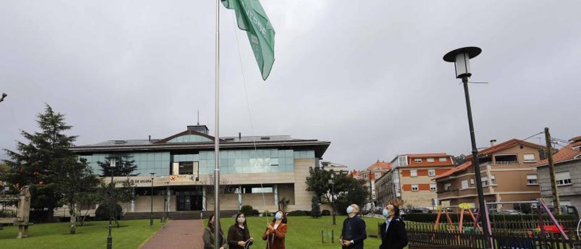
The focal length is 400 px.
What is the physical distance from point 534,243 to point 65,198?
95.5 feet

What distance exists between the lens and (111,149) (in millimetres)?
51219

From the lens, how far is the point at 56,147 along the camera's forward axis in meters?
42.2

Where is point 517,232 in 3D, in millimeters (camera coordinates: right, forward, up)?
(8405, 14875, -4005)

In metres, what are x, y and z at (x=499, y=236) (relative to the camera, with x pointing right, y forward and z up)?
(5.50, 10.59, -2.96)

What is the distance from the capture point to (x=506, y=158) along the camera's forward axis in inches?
1961

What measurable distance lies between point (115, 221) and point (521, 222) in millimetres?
28365

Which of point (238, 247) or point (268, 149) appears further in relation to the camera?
point (268, 149)

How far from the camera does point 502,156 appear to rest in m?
49.7

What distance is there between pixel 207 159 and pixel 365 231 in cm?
4628

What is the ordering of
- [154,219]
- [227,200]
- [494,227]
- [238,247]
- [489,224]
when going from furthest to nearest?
[227,200], [154,219], [494,227], [489,224], [238,247]

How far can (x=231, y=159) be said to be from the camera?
171 ft

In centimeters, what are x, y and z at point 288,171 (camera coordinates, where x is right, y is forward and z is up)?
(-32, 5147, -596)

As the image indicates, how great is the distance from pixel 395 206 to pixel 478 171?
2.55 metres

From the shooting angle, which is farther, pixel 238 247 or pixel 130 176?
pixel 130 176

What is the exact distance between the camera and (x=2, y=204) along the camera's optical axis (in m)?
37.7

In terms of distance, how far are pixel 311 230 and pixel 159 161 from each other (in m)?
31.4

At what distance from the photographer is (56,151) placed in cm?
4197

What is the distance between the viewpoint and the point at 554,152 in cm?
4869

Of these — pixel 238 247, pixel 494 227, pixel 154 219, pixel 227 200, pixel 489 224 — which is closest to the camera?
pixel 238 247

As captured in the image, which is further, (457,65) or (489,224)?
(489,224)

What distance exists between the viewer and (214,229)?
7594mm

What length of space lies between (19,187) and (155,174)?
1462cm
